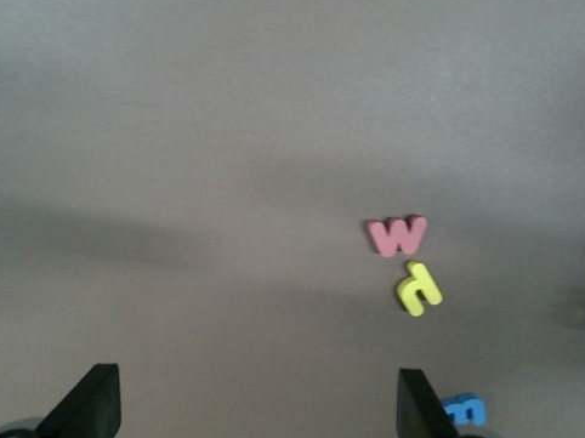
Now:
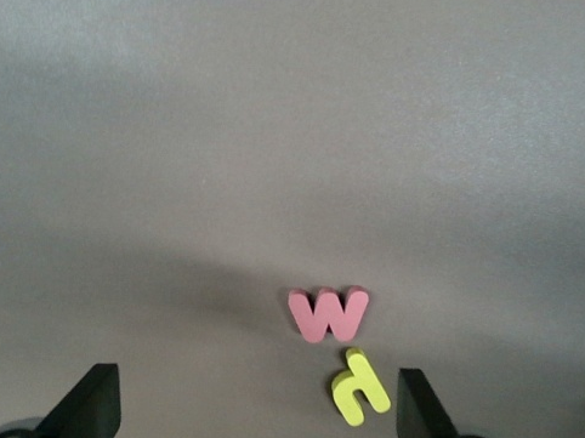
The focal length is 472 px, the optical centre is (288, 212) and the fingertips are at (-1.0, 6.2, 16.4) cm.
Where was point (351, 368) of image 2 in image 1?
[413, 274]
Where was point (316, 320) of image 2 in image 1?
[390, 240]
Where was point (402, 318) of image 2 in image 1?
[450, 235]
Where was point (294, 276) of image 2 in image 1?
[371, 210]
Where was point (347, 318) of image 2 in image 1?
[412, 237]
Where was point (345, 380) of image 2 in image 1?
[409, 283]
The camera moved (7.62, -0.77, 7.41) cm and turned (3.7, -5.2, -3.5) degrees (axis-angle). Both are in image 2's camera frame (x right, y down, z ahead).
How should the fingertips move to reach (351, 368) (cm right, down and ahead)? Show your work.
Same point in image 1: (413, 274)
Lens distortion: small
Corrected for the turn = (413, 274) rotated by (-3.7, 5.2, 3.5) degrees = (457, 317)
Disparity in x = 457 - 351 = 106 px
Pixels from centre = 457 - 288 = 169 px
Depth = (focal length × move right - pixels from centre × move ahead) / disparity = (472 × 7.62 - 169 × 7.41) / 106 = (3596.64 - 1252.29) / 106 = 2344.35 / 106 = 22.1 cm
Right of the camera = (x - centre x) × depth / focal length = (351 - 288) × 22.1 / 472 = 2.9 cm
Down from the camera = (y - centre y) × depth / focal length = (368 - 212) × 22.1 / 472 = 7.3 cm
Offset = (right, down, depth) - fingertips = (2.9, 7.3, 22.1) - (-1.0, 6.2, 16.4) = (3.9, 1.1, 5.7) cm
Between the fingers? no
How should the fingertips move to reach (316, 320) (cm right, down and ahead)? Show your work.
Same point in image 1: (390, 240)
Lens distortion: small
Corrected for the turn = (390, 240) rotated by (-3.7, 5.2, 3.5) degrees = (434, 280)
Disparity in x = 434 - 316 = 118 px
Pixels from centre = 434 - 288 = 146 px
Depth = (focal length × move right - pixels from centre × move ahead) / disparity = (472 × 7.62 - 146 × 7.41) / 118 = (3596.64 - 1081.86) / 118 = 2514.78 / 118 = 21.3 cm
Right of the camera = (x - centre x) × depth / focal length = (316 - 288) × 21.3 / 472 = 1.3 cm
Down from the camera = (y - centre y) × depth / focal length = (320 - 212) × 21.3 / 472 = 4.9 cm
Offset = (right, down, depth) - fingertips = (1.3, 4.9, 21.3) - (-1.0, 6.2, 16.4) = (2.3, -1.3, 4.9) cm
Between the fingers? no
